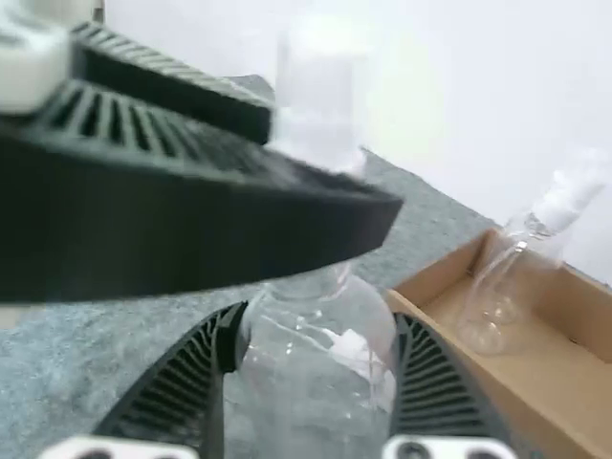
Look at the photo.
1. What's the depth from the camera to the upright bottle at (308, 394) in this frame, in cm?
11.0 cm.
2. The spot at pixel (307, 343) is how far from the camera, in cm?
10.6 cm.
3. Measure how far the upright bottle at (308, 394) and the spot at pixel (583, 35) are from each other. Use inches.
16.5 in.
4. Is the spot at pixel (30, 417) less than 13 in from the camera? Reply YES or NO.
YES.
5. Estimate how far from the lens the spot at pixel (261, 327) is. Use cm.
10.9 cm.
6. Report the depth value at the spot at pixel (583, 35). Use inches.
15.0 in.
